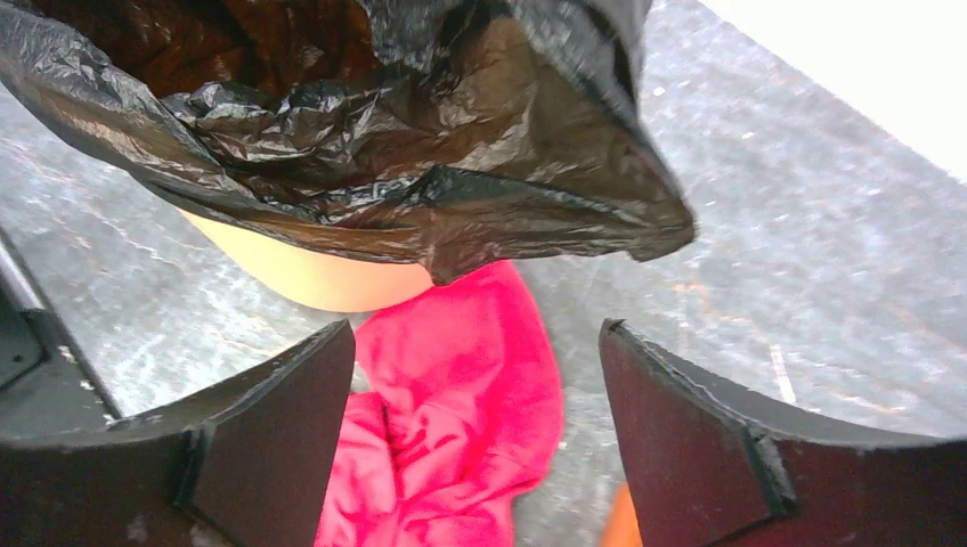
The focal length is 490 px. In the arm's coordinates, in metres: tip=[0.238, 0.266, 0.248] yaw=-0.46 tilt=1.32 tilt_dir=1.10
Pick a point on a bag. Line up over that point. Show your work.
Bag: pixel (400, 131)
Going straight down, the gripper lands at: (461, 423)
Offset right in the image ≈ -0.027 m
Offset up in the image ≈ 0.071 m
Image right, in the arm's axes = (cos(yaw), sin(yaw)) = (cos(-0.46), sin(-0.46)) = (0.896, -0.444)
Image up, in the arm's axes = (-sin(yaw), cos(yaw)) = (0.444, 0.896)
Move = offset right × image right + offset up × image up = -0.027 × (0.896, -0.444) + 0.071 × (0.444, 0.896) = (0.007, 0.076) m
New position = tip + move = (0.238, 0.266) + (0.007, 0.076) = (0.245, 0.342) m
Distance to move = √(0.007² + 0.076²) = 0.076 m
Lined up before the move (within 0.02 m)? 0.076 ≥ 0.02, so no
